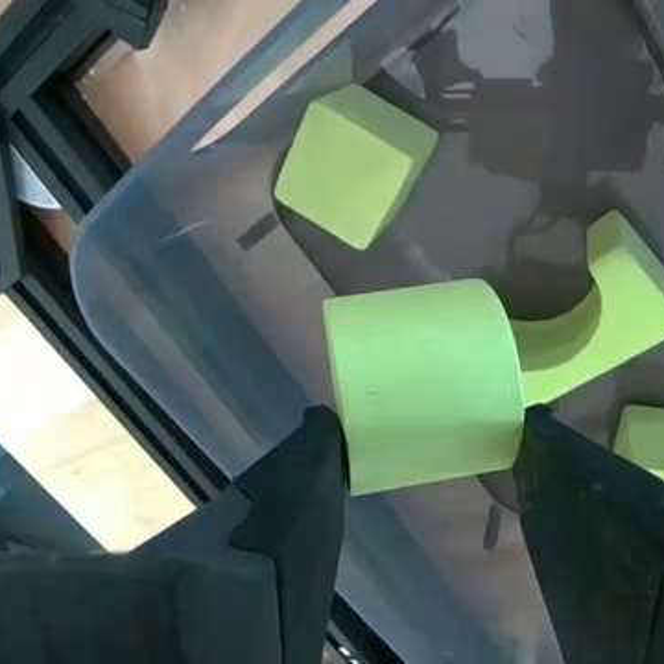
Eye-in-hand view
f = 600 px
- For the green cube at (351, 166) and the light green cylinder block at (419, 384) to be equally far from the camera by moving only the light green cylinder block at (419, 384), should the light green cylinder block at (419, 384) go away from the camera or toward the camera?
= away from the camera
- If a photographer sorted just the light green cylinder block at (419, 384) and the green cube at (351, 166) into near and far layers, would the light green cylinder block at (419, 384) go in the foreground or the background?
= the foreground
